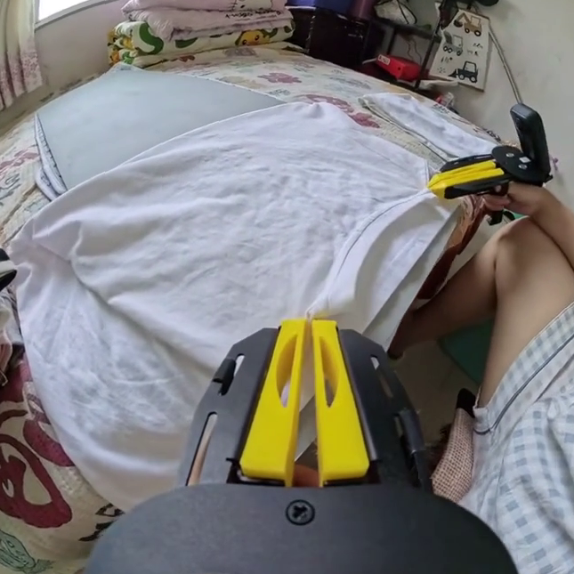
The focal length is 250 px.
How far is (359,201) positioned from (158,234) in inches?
14.75

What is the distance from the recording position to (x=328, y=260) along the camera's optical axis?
386 mm

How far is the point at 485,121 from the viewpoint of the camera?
225.6cm

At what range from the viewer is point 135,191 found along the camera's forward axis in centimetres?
43.8

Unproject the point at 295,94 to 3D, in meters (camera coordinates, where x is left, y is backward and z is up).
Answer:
(-0.019, -0.939, 0.854)

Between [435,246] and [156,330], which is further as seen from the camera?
[435,246]

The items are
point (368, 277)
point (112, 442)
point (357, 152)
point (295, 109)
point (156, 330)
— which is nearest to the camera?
point (112, 442)

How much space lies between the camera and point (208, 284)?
0.34 m

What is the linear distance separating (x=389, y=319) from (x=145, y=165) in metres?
0.59

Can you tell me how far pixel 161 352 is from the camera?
0.940ft

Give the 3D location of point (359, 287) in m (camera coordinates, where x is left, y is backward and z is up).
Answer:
(-0.103, -0.349, 0.001)

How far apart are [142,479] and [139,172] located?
564mm

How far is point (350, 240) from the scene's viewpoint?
1.345ft

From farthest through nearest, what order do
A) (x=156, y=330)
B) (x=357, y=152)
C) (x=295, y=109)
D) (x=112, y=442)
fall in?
(x=295, y=109) > (x=357, y=152) > (x=156, y=330) > (x=112, y=442)

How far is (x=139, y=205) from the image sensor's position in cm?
41.7

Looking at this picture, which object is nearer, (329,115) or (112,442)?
(112,442)

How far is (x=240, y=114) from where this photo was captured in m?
0.68

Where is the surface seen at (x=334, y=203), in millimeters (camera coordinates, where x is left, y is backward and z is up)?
(-88, -464, 162)

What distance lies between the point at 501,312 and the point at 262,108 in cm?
97.9

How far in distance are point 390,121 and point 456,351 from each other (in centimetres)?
126.0

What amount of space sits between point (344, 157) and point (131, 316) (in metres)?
0.57

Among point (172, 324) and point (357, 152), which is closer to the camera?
point (172, 324)

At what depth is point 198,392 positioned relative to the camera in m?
0.27
